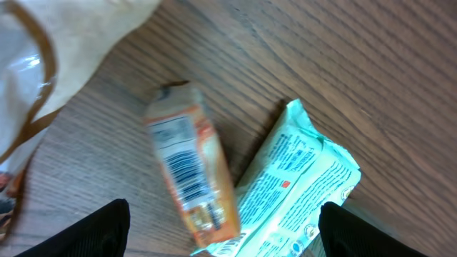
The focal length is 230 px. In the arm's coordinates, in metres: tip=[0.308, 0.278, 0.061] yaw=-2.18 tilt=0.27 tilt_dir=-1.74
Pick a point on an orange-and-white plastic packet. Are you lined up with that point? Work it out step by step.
Orange-and-white plastic packet: pixel (186, 145)
Spot straight below the gripper: (220, 198)
Offset right in the image ≈ -0.013 m
Offset up in the image ≈ 0.026 m
Image right, in the arm's axes = (cos(yaw), sin(yaw)) = (cos(-2.18), sin(-2.18)) = (-0.572, -0.820)
Image up, in the arm's axes = (-sin(yaw), cos(yaw)) = (0.820, -0.572)
Move = offset right × image right + offset up × image up = -0.013 × (-0.572, -0.820) + 0.026 × (0.820, -0.572) = (0.029, -0.004) m
Target = tip + move = (0.308, 0.278) + (0.029, -0.004) = (0.337, 0.274) m
Length of the move = √(0.029² + (-0.004)²) = 0.029 m
Lined up (within 0.02 m)? 0.029 ≥ 0.02, so no
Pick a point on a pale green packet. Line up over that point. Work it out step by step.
Pale green packet: pixel (302, 175)
Spot straight below the gripper: (220, 198)
Offset right in the image ≈ 0.061 m
Offset up in the image ≈ -0.012 m, ignoring height (the point only appears above the landing spot because of the viewpoint)
Image right, in the arm's axes = (cos(yaw), sin(yaw)) = (cos(-2.18), sin(-2.18)) = (-0.572, -0.820)
Image up, in the arm's axes = (-sin(yaw), cos(yaw)) = (0.820, -0.572)
Move = offset right × image right + offset up × image up = 0.061 × (-0.572, -0.820) + (-0.012) × (0.820, -0.572) = (-0.045, -0.043) m
Target = tip + move = (0.308, 0.278) + (-0.045, -0.043) = (0.263, 0.235) m
Length of the move = √((-0.045)² + (-0.043)²) = 0.062 m
Lined up before moving (within 0.02 m)? 0.062 ≥ 0.02, so no
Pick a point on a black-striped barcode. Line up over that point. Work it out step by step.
Black-striped barcode: pixel (184, 165)
Spot straight below the gripper: (220, 198)
Offset right in the image ≈ -0.015 m
Offset up in the image ≈ 0.018 m
Image right, in the arm's axes = (cos(yaw), sin(yaw)) = (cos(-2.18), sin(-2.18)) = (-0.572, -0.820)
Image up, in the arm's axes = (-sin(yaw), cos(yaw)) = (0.820, -0.572)
Move = offset right × image right + offset up × image up = -0.015 × (-0.572, -0.820) + 0.018 × (0.820, -0.572) = (0.023, 0.002) m
Target = tip + move = (0.308, 0.278) + (0.023, 0.002) = (0.331, 0.280) m
Length of the move = √(0.023² + 0.002²) = 0.023 m
Lined up before moving (within 0.02 m)? 0.023 ≥ 0.02, so no
